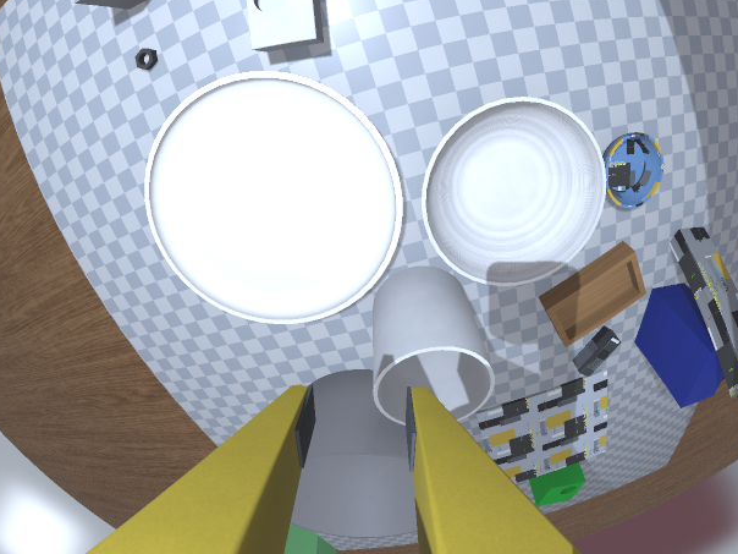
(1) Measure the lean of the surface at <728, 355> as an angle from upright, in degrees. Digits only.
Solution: 0
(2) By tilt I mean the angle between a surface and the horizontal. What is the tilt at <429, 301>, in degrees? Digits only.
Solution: 90
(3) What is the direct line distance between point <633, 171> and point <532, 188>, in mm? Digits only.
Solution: 103
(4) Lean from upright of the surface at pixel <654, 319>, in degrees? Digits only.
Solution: 0
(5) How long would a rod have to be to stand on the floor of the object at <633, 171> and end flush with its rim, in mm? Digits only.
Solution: 18
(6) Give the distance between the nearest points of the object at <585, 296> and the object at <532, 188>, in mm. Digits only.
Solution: 52
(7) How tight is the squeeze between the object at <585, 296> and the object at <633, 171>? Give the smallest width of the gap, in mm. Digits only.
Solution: 46
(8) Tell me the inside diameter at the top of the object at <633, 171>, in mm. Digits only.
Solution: 61
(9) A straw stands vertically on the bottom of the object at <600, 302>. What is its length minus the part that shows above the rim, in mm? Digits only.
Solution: 15
